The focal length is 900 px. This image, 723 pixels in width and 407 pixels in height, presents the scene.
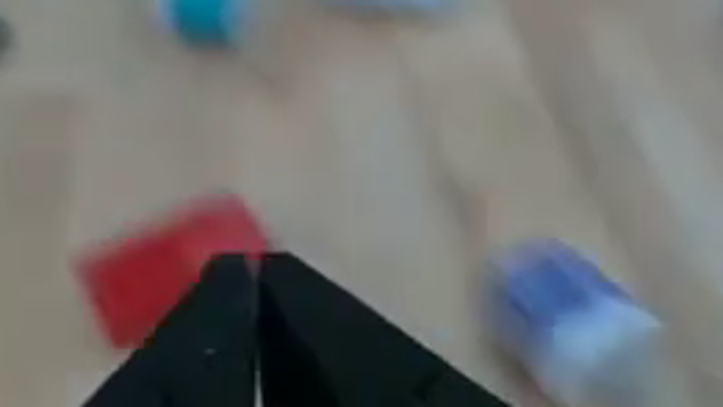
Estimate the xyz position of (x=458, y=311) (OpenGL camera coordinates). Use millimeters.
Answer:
(28, -33, -294)

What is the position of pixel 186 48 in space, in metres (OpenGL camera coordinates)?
(-0.079, 0.070, -0.397)

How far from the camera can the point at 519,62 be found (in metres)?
0.376

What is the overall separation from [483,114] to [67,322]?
0.567 ft

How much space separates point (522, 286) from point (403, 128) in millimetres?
105

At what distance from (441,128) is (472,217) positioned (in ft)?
0.152

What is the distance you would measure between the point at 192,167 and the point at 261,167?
27 mm

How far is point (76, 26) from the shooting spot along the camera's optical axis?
16.41 inches

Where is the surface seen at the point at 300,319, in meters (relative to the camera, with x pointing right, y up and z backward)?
(-0.006, -0.011, -0.088)

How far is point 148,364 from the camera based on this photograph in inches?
2.92

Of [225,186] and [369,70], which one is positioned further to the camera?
[369,70]

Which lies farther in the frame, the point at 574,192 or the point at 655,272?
the point at 574,192

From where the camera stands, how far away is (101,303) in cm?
28.1

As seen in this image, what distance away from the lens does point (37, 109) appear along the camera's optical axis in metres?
0.376

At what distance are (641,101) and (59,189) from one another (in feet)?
0.726

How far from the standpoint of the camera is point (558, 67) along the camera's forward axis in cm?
37.3

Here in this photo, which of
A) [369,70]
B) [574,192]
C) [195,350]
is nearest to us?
[195,350]

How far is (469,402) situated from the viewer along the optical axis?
73mm

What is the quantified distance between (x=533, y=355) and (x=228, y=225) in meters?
0.103

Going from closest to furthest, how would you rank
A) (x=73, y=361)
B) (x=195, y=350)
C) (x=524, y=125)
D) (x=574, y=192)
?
(x=195, y=350), (x=73, y=361), (x=574, y=192), (x=524, y=125)

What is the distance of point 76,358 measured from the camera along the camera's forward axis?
0.285 metres

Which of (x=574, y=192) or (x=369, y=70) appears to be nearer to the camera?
(x=574, y=192)

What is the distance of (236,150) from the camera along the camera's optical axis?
35.0 cm
